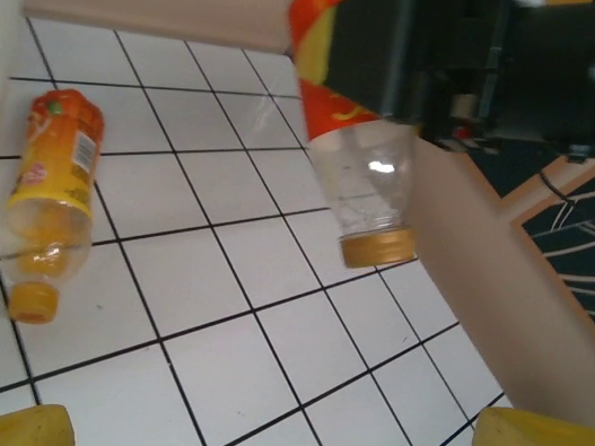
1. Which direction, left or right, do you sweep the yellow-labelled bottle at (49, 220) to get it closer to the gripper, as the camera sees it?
Right
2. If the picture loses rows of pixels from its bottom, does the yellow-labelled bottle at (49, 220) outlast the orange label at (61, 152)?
No
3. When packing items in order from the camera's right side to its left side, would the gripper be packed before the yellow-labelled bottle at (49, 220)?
Yes
